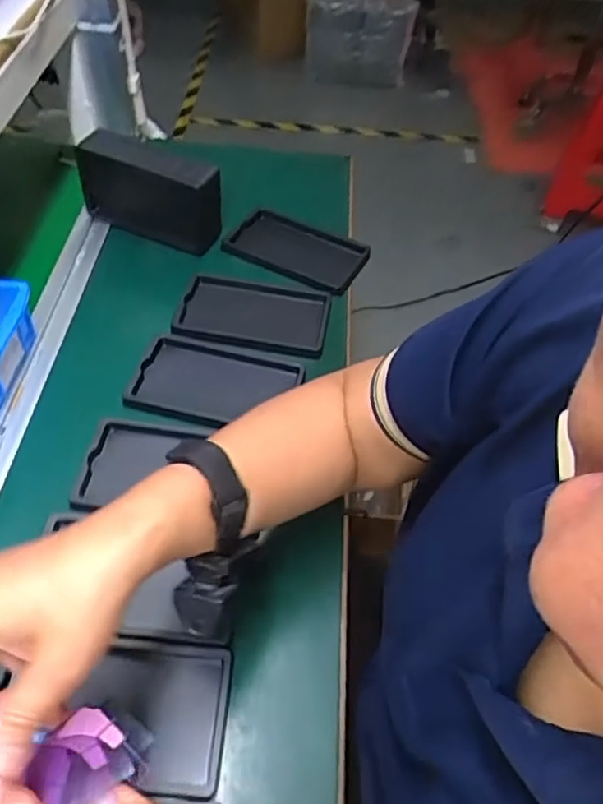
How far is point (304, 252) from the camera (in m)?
0.777
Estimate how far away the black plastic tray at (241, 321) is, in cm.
69.5
